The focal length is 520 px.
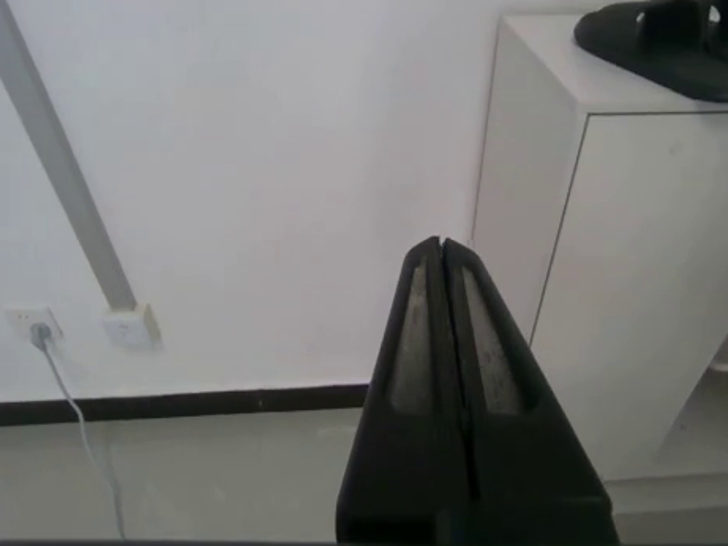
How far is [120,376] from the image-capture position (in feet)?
2.820

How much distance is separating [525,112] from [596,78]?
9.5cm

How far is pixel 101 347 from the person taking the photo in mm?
819

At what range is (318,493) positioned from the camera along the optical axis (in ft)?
2.743

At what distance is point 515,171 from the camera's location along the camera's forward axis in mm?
515

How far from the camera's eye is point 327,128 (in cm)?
62.5

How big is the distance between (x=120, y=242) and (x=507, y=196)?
19.83 inches

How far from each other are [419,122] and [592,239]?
0.907 feet

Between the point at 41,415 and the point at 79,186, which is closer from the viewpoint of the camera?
the point at 79,186

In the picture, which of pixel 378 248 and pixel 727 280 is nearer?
pixel 727 280

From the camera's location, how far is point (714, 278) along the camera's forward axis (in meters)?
0.474

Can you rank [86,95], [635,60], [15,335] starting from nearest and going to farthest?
[635,60] < [86,95] < [15,335]

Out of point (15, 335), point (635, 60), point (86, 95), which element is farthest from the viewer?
point (15, 335)

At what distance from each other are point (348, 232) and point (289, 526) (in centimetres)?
46.6

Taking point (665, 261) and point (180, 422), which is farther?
point (180, 422)

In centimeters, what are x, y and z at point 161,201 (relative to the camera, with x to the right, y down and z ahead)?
(-25.4, -9.1, 67.3)

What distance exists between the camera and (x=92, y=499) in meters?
0.835

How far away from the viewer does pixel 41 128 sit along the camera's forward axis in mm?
602

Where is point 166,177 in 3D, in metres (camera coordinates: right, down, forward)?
(-0.241, -0.118, 0.654)

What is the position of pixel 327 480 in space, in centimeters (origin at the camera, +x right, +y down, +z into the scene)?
(-5.8, 34.0, 84.8)

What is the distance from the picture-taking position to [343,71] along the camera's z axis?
58.8cm

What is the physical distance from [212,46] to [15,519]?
0.764 m

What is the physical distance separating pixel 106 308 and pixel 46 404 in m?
0.258
